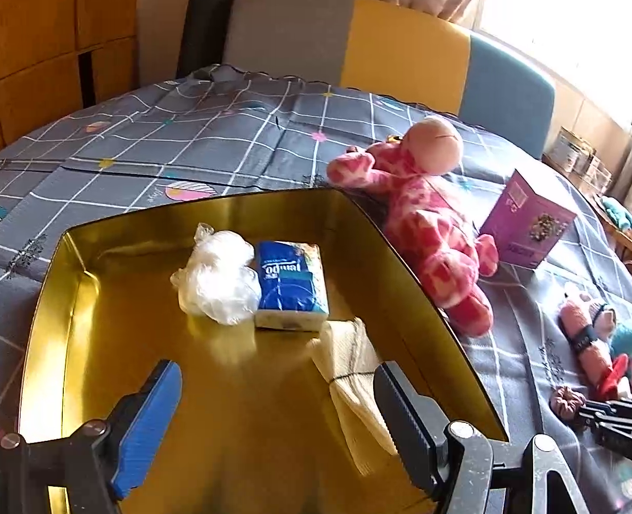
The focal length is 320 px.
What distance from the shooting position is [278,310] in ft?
0.718

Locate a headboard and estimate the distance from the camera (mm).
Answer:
[402, 48], 777 mm

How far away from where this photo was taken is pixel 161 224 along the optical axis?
0.266 metres

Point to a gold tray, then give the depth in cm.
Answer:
(114,310), 22.5 cm

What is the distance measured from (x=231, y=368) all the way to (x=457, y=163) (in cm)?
33.5

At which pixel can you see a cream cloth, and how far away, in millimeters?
(354, 373), 196 millimeters

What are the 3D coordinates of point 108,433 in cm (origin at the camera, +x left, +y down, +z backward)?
(5.3, 4.6, -5.9)

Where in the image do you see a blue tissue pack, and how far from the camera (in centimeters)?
(291, 288), 23.2 centimeters

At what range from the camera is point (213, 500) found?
0.140 meters

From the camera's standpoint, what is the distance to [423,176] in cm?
32.0

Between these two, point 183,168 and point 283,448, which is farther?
point 183,168

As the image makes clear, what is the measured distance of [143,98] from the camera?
0.625 meters

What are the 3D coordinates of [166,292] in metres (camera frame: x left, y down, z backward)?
(0.127, 0.030, -0.248)

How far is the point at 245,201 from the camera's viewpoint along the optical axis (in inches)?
11.25

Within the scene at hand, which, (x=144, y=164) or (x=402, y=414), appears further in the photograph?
(x=144, y=164)

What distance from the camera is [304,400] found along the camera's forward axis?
20.2cm

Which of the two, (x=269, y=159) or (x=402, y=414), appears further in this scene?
(x=269, y=159)

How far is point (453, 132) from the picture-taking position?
33.2 cm

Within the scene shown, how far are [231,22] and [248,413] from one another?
1060 mm

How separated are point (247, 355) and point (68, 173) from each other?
0.414m

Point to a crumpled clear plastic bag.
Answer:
(217, 279)

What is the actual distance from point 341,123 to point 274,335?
0.519 m
